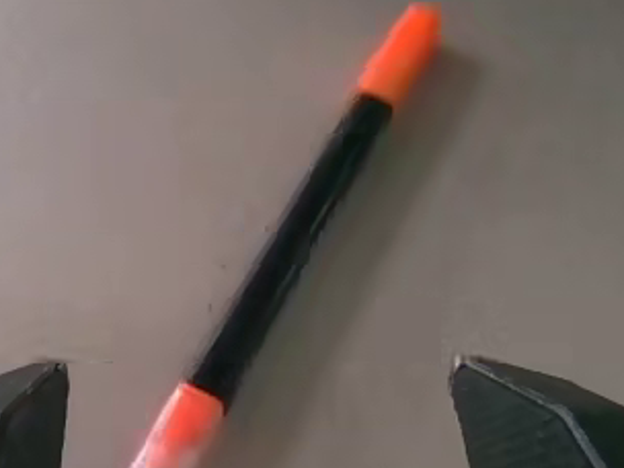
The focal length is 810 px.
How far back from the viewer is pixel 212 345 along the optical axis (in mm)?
150

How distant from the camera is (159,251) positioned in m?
0.166

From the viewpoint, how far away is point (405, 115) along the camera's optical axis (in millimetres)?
186

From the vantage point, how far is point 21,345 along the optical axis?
154mm

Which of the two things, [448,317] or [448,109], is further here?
[448,109]

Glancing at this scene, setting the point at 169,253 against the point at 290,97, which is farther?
the point at 290,97

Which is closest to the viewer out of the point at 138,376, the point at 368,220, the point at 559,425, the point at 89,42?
the point at 559,425

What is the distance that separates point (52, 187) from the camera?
175mm

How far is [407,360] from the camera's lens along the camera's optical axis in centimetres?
15.5

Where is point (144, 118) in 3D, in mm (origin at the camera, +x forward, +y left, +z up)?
(185, 38, 26)

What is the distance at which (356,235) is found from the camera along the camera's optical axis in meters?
0.170

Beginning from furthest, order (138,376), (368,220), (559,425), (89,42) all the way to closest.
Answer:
(89,42), (368,220), (138,376), (559,425)

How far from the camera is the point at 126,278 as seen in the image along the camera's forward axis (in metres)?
0.163

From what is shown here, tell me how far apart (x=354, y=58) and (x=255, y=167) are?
3.7 centimetres

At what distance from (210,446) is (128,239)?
1.94 inches

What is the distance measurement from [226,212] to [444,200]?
0.147ft

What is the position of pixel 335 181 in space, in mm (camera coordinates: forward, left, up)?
(170, -4, 10)

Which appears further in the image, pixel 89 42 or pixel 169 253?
pixel 89 42

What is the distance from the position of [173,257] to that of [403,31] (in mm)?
73

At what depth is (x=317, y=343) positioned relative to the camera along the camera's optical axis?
0.156m

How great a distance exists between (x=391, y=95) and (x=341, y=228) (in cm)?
3.3

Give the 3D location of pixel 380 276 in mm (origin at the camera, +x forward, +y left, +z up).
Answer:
(165, -13, -9)
